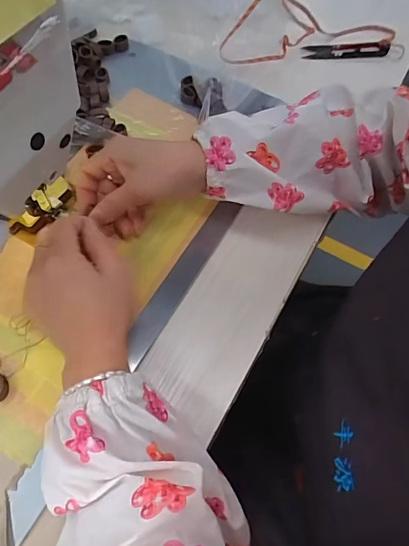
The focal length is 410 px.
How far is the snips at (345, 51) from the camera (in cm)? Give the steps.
Edge pixels: (303, 55), (389, 50)
Physical size: about 10.7 cm
Size in pixels = sqrt((389 - 303)^2 + (55 - 50)^2) = 86 px
Distance = focal length * physical size / size in pixels = 410 * 10.7 / 86 = 51.0 cm
